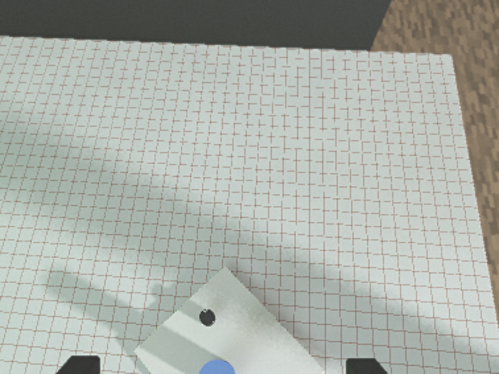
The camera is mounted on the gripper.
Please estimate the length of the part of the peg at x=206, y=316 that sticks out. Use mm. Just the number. 13
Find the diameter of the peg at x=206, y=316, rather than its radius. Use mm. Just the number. 10
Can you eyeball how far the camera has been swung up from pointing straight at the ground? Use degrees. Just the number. 25
